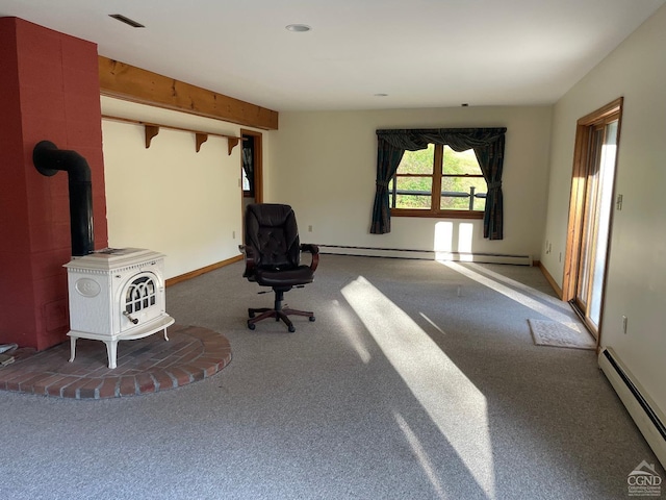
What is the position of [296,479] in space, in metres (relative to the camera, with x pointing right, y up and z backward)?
(-0.16, -1.00, -2.13)

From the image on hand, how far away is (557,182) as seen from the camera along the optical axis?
6.18 metres

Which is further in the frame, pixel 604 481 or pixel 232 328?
pixel 232 328

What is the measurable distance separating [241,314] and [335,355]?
1.34 m

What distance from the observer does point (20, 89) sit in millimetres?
3135

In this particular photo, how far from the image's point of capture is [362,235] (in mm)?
7852

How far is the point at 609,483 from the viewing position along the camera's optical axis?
83.4 inches

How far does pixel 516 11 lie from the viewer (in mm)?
2887

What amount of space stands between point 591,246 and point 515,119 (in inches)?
119

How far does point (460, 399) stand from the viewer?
291 cm

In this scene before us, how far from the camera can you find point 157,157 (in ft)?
17.4

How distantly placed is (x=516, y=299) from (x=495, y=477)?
11.1 ft

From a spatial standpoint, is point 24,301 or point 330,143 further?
point 330,143

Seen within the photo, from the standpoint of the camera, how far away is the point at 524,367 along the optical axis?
341 centimetres

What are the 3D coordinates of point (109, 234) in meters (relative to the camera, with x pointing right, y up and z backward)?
(-2.15, 0.15, -4.69)

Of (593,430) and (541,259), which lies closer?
(593,430)

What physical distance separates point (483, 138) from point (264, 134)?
342 cm

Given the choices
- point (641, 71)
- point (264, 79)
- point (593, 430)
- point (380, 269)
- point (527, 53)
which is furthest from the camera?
point (380, 269)

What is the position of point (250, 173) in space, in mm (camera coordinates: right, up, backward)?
(-1374, 1270, -8078)

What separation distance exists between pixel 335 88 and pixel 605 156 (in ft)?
9.44

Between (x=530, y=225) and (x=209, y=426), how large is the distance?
5.97 meters

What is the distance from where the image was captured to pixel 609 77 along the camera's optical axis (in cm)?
387

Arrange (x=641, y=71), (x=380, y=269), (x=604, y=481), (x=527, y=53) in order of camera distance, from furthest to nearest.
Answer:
(x=380, y=269), (x=527, y=53), (x=641, y=71), (x=604, y=481)
